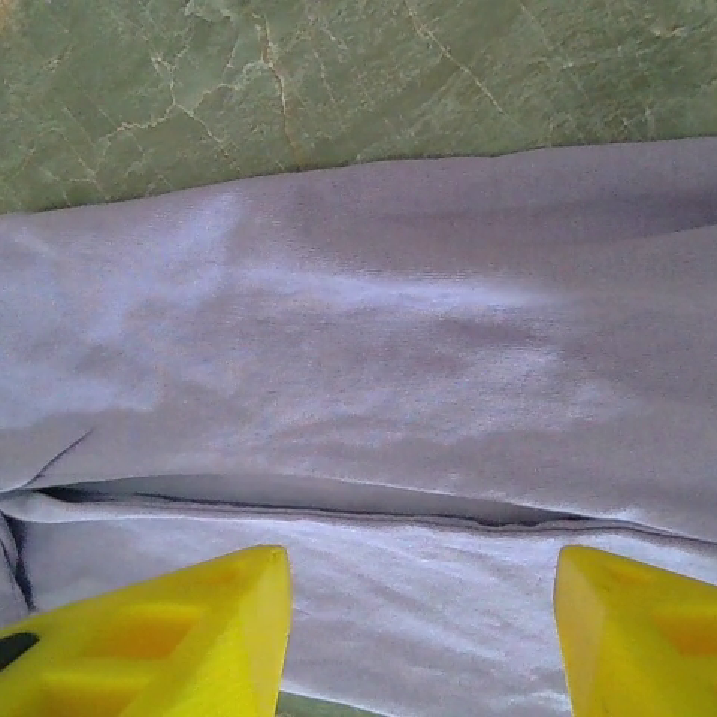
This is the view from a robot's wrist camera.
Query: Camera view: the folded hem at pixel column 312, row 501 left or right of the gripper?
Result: left
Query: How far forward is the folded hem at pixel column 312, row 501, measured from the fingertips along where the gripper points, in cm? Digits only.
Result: 9.2
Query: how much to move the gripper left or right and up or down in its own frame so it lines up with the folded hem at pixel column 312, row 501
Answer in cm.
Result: 3.8 left, 6.3 down
